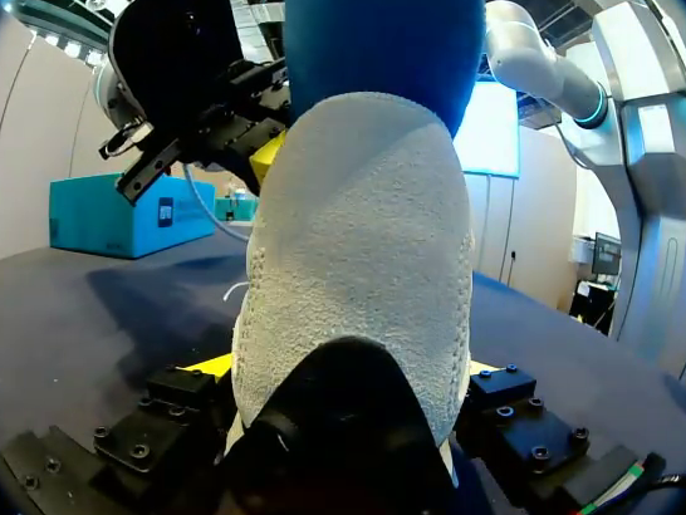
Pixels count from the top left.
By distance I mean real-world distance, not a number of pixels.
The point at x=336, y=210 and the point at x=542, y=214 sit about 2793 mm from each other.
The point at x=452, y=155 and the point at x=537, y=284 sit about 2850 mm from each other.
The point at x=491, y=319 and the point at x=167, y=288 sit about 365 mm from each other.
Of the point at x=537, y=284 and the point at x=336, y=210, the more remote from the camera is the point at x=537, y=284.
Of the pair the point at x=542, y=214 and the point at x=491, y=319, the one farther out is the point at x=542, y=214.
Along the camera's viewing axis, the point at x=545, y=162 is 1929 mm out.
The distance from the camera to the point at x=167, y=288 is 251 mm.
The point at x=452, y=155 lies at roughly 70 mm from the camera.
